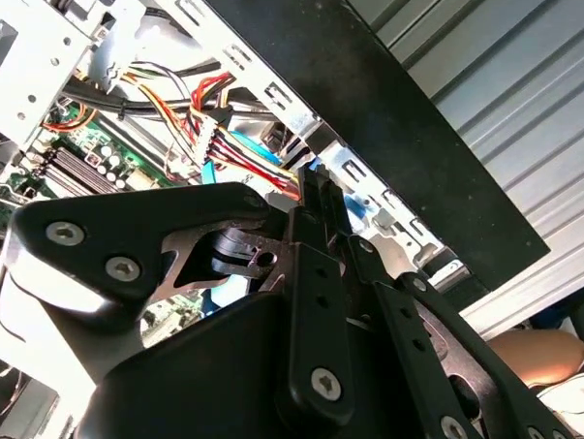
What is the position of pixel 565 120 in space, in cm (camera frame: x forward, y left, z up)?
(34.5, -24.7, 8.9)

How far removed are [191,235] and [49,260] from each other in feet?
0.11

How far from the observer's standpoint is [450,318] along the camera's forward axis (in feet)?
0.37

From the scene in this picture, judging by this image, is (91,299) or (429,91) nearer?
(91,299)

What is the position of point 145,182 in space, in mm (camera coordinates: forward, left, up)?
(335, 128, 32)

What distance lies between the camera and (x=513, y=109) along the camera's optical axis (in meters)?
0.34

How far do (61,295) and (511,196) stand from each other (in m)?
0.41

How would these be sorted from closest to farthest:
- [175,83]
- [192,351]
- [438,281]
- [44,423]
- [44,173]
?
[192,351]
[438,281]
[175,83]
[44,173]
[44,423]

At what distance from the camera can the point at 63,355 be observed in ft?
0.22

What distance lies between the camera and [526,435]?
80 millimetres

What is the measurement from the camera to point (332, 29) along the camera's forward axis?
0.458 feet

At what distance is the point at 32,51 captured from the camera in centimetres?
15.1

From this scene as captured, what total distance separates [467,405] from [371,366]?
34mm

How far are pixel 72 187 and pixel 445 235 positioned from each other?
31.0 centimetres

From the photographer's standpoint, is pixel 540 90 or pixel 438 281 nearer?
pixel 438 281

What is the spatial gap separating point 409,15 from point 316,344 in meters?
0.30

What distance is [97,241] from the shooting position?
0.07m

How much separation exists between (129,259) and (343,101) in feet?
0.36

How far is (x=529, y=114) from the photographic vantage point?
0.34 metres

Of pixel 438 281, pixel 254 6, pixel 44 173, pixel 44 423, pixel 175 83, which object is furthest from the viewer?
pixel 44 423

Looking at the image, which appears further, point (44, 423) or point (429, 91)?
point (44, 423)

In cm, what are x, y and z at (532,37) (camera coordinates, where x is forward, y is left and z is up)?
(30.9, -19.4, 14.7)

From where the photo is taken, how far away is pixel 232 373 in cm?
6.6
